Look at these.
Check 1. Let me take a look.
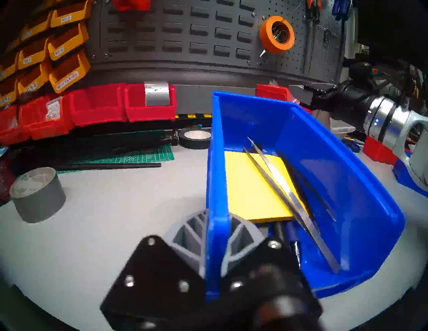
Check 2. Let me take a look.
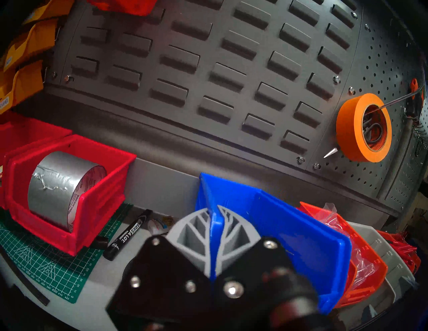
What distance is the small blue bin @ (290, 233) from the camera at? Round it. 0.15 m.
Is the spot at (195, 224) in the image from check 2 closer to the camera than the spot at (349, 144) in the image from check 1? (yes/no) Yes.
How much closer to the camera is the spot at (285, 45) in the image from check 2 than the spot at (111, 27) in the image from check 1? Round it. 0.11 m.
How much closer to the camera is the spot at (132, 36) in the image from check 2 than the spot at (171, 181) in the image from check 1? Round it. 0.10 m.
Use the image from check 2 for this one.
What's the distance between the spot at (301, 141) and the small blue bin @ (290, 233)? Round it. 0.17 m.
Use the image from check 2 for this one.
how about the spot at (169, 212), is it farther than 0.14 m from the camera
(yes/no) Yes.
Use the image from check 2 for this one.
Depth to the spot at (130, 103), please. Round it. 0.24 m.
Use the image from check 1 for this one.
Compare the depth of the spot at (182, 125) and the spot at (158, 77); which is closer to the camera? The spot at (158, 77).
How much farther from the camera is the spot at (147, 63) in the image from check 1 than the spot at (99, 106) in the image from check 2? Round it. 0.17 m.
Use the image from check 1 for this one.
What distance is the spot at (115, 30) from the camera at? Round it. 0.34 m.
